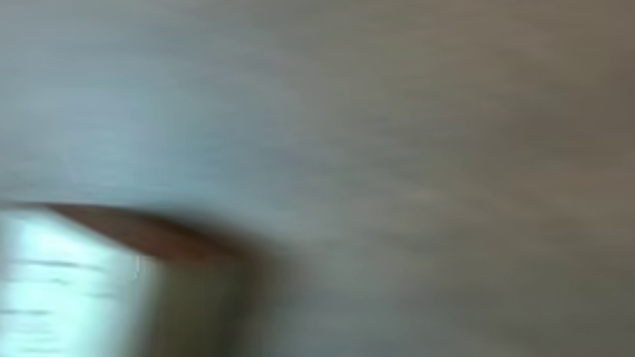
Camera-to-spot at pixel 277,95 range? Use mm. 143 mm.
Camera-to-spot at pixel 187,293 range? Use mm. 136 mm.
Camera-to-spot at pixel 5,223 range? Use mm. 129 mm.
